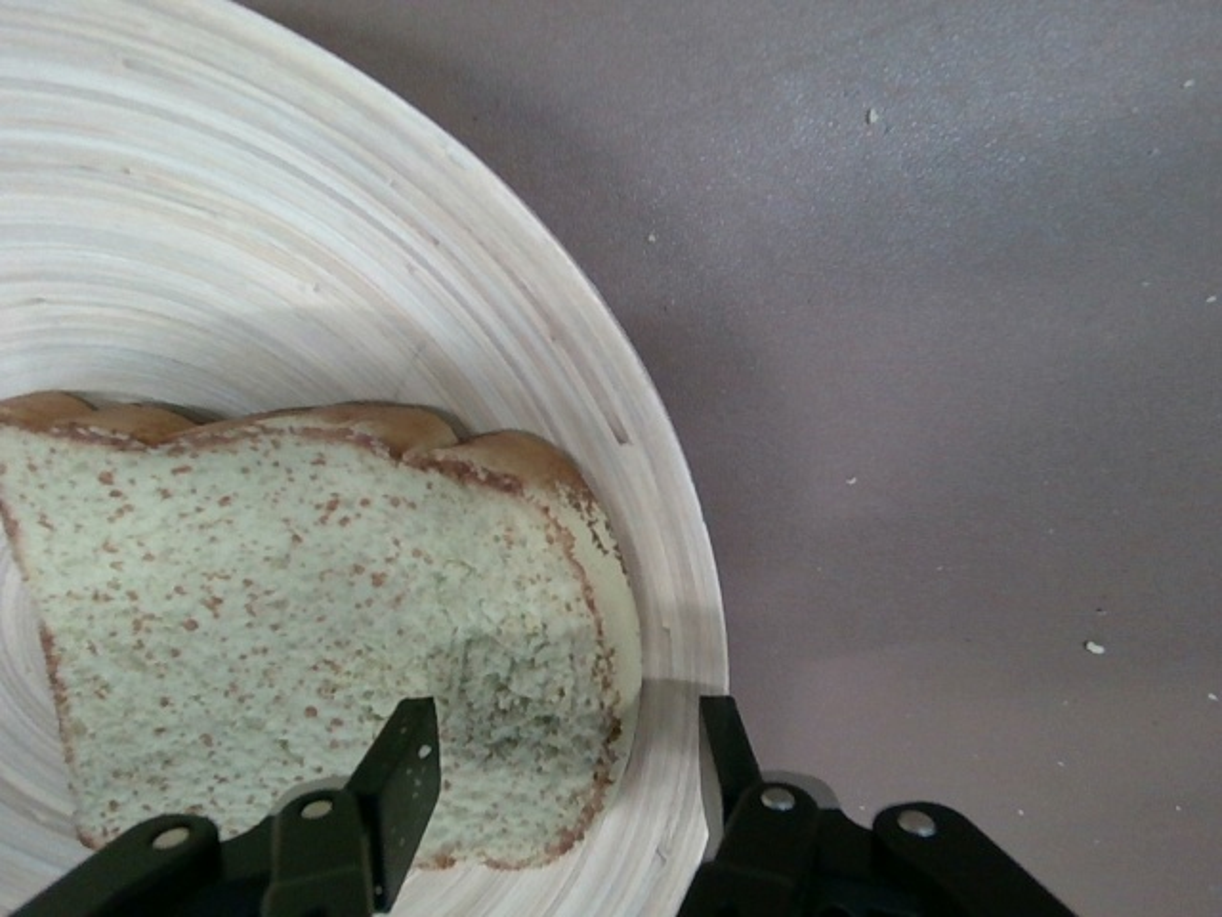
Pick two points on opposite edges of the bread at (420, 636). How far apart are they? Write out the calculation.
Actual size ≈ 14.1 cm
Opposite edges: (40, 623), (638, 644)
Size in pixels = √((638 − 40)² + (644 − 623)²) = 598 px
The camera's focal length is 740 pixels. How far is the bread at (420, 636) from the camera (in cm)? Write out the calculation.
Distance = focal length × actual size / size in pixels = 740 × 14.1 / 598 = 17.4 cm
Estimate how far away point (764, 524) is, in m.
0.20
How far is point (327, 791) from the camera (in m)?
0.12
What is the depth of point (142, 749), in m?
0.18
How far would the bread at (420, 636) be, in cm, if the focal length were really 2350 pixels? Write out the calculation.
Distance = focal length × actual size / size in pixels = 2350 × 14.1 / 598 = 55.4 cm
